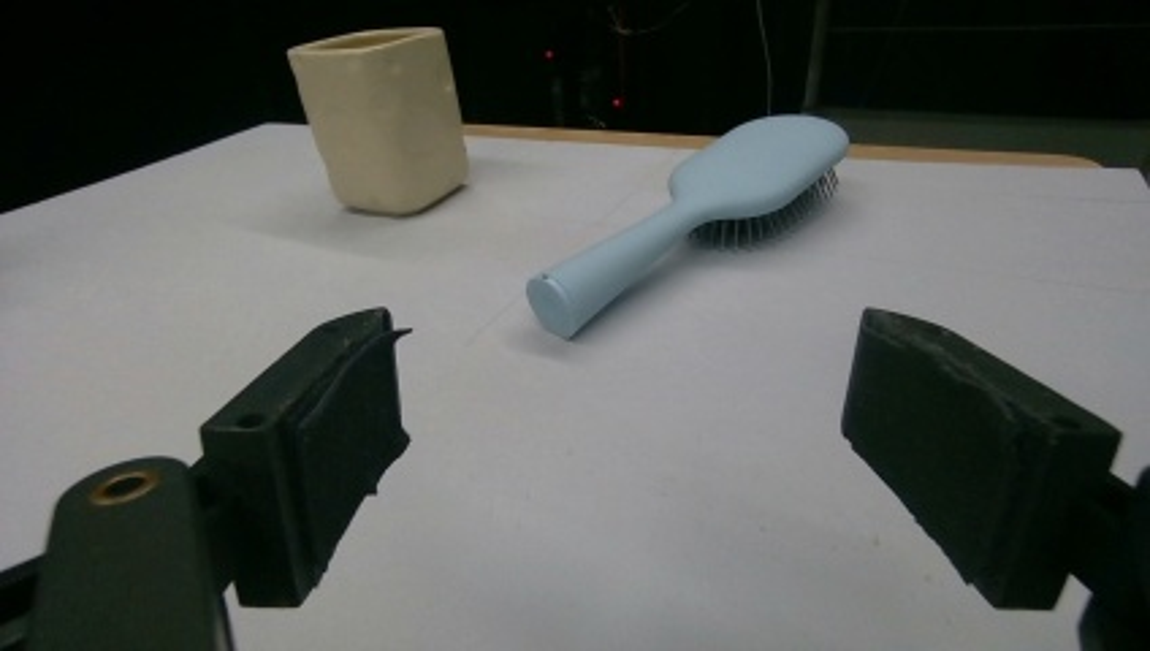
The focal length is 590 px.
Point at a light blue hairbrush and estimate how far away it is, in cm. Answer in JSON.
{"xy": [749, 183], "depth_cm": 30.0}
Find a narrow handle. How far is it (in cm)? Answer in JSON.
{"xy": [573, 291], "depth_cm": 24.8}
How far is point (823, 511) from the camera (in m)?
0.175
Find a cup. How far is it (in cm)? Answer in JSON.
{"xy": [372, 74], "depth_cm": 34.8}
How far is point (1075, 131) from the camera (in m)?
1.357
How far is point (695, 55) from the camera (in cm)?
169.4
